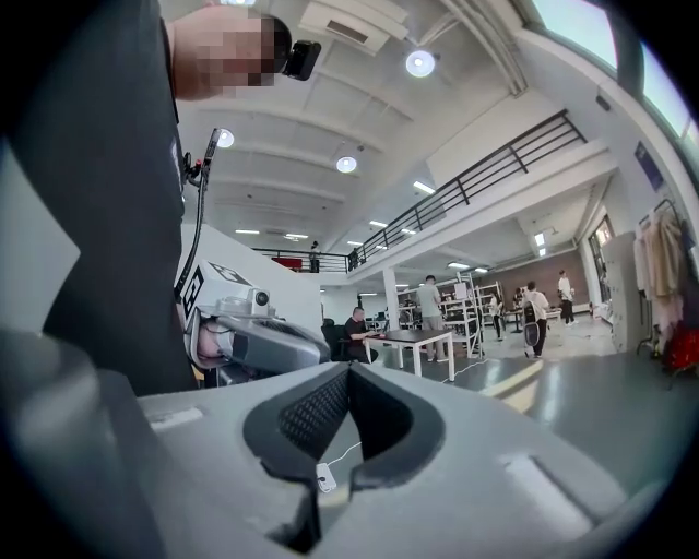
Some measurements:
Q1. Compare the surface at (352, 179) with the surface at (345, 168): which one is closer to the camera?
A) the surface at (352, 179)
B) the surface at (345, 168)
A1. B)

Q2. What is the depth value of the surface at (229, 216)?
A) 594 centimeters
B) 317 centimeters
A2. A)

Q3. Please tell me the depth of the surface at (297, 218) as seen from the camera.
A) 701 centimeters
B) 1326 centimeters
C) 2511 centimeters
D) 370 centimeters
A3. A)

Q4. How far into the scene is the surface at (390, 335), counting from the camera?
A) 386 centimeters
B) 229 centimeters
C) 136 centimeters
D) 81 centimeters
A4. B)

